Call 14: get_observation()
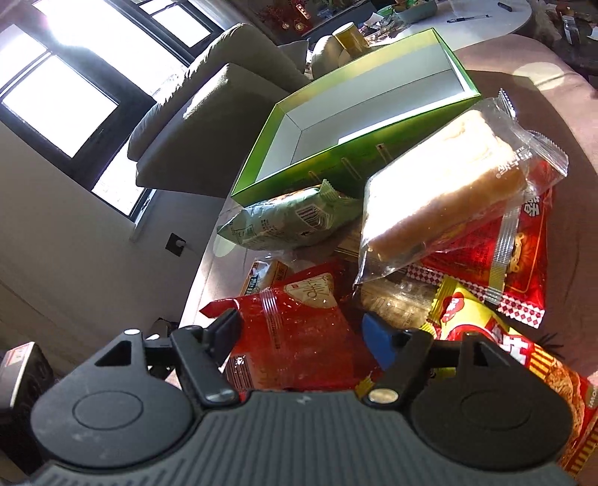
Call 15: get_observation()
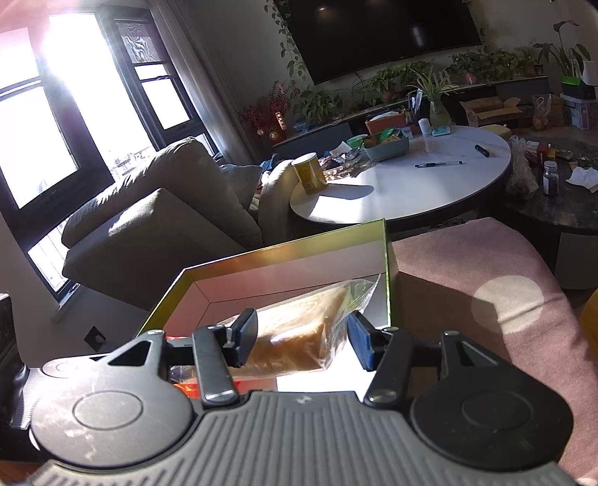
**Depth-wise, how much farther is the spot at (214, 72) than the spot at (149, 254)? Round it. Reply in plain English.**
144 centimeters, approximately.

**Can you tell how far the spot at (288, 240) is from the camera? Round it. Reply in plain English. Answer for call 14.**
25 centimeters from the camera.

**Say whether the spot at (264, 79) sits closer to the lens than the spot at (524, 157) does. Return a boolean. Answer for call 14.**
false

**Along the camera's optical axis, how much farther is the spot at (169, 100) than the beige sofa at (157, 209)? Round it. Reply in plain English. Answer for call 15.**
Around 141 centimeters deeper.

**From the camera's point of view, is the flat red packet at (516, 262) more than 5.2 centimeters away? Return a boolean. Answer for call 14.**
true

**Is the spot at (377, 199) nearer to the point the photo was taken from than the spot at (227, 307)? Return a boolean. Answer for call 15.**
false

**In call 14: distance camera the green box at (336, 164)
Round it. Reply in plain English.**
It's roughly 24 centimeters from the lens.

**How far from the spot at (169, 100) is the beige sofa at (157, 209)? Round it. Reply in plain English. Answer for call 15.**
~198 centimeters

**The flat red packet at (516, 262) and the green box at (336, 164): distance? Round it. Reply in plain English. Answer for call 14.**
I get 17 centimeters.

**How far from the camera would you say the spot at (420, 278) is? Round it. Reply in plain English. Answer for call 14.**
Estimated at 17 centimeters.

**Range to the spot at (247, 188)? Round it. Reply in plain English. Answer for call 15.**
80 centimeters, roughly.

